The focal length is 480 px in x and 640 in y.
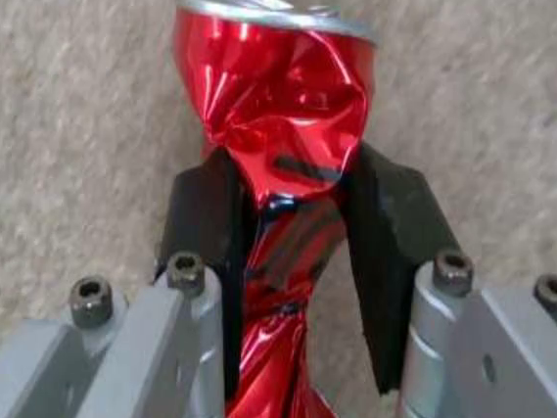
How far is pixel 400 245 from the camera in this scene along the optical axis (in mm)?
91

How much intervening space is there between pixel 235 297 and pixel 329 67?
0.048m

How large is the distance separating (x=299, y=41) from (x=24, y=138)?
0.371ft

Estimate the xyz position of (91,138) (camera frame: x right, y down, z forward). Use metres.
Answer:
(-0.067, -0.019, 0.167)

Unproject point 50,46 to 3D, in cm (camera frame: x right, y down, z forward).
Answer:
(-8.3, -4.4, 16.6)

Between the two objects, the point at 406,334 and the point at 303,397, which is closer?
the point at 406,334

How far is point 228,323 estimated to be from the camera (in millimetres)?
91

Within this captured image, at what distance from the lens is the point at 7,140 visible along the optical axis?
167mm

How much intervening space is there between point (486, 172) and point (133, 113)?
0.409 ft

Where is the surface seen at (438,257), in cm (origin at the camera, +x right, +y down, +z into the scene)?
(2.8, 0.6, 8.6)

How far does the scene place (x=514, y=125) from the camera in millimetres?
169

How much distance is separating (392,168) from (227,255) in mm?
43

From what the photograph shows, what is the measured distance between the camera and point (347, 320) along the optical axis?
0.168 m

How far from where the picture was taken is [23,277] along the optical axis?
0.169m

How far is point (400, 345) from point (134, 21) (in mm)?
125

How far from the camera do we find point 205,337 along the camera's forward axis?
0.083 m

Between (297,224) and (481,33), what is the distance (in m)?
0.098

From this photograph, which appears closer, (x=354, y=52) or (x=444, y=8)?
(x=354, y=52)

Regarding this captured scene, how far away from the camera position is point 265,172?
0.111 m

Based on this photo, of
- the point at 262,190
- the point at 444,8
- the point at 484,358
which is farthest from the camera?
the point at 444,8

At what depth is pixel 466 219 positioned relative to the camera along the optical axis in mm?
169

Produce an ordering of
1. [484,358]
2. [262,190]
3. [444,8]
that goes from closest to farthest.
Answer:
[484,358]
[262,190]
[444,8]
